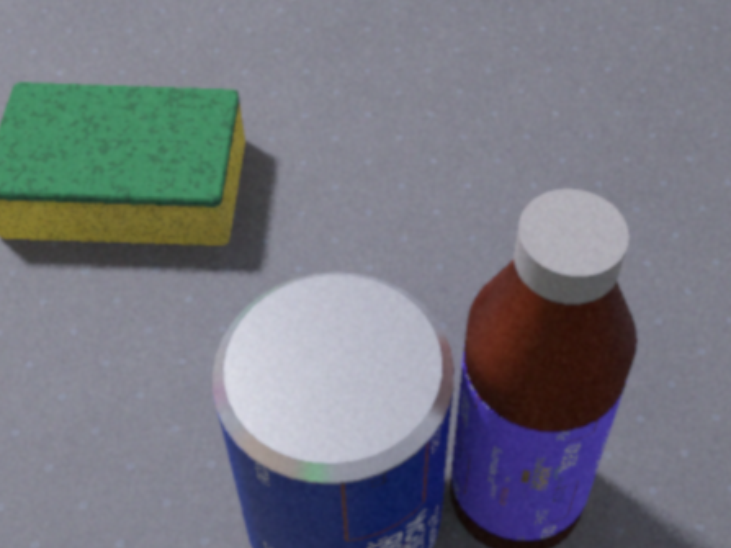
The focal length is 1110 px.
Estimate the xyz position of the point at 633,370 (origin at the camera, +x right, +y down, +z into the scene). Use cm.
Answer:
(11.3, 4.1, 46.3)

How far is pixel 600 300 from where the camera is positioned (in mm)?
308

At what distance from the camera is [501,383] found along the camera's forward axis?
1.075 ft

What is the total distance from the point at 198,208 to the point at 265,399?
0.17 metres

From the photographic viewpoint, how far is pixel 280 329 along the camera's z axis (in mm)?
347

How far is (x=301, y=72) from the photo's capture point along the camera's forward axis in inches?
22.40

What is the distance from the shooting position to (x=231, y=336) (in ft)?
1.14

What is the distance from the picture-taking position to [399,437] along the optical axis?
32.4cm

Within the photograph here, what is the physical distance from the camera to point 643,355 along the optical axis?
0.47 meters

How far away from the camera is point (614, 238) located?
11.72 inches

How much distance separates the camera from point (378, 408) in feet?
1.08

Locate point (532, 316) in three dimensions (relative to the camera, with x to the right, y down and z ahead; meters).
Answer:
(0.047, 0.012, 0.312)

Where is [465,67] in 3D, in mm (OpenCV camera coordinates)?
(52, -107, 570)
